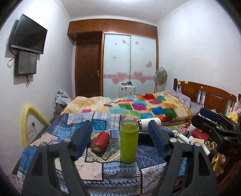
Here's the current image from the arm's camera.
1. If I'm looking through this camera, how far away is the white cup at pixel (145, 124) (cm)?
I'd estimate 49.8 centimeters.
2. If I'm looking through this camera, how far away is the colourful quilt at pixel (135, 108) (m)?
The depth is 0.993 meters.
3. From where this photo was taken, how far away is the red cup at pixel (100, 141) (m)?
Approximately 0.368 meters.
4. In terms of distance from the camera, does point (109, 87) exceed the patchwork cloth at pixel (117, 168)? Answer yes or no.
Yes.
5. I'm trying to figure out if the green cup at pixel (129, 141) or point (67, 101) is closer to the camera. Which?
That's the green cup at pixel (129, 141).
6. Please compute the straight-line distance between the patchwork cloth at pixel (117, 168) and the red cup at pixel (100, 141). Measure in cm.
It's about 14.5 centimeters.
